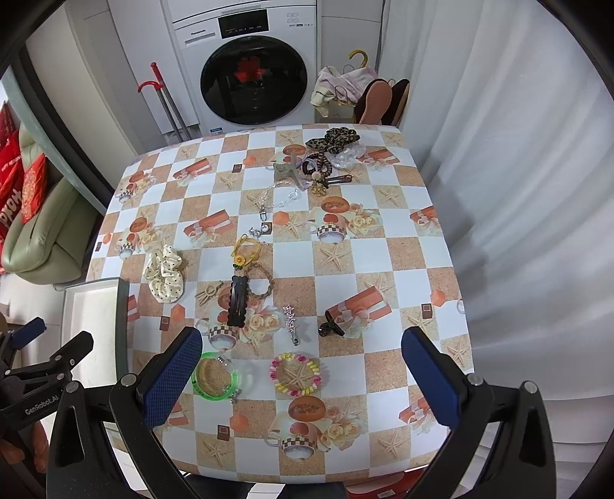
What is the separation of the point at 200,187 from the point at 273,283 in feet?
0.91

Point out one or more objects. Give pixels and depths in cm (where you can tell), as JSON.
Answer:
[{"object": "checkered counter", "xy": [418, 269], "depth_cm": 37.6}, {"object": "clear chain", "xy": [278, 202]}, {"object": "leopard-print bow", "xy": [334, 139], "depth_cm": 46.2}, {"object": "braided ring", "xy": [263, 286]}]

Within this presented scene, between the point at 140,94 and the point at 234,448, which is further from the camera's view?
the point at 140,94

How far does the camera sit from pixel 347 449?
0.853ft

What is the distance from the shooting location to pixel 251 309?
359mm

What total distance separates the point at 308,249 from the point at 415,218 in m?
0.22

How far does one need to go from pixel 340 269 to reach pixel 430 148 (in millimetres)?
620

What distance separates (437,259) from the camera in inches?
15.02

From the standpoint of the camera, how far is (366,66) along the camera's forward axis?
2.226ft

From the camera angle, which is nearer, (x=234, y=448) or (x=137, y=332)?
(x=234, y=448)

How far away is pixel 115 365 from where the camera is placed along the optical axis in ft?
0.91

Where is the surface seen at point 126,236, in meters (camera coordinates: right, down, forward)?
(-0.393, -0.059, 0.425)

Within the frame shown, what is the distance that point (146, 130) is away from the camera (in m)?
0.84

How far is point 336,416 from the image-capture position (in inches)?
11.29

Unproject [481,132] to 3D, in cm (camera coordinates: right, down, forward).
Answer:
(42.4, -30.6, 37.2)

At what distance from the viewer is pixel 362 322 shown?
34.5 cm

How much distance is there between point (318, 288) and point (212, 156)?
40.2cm

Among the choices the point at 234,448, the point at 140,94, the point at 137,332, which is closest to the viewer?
the point at 234,448
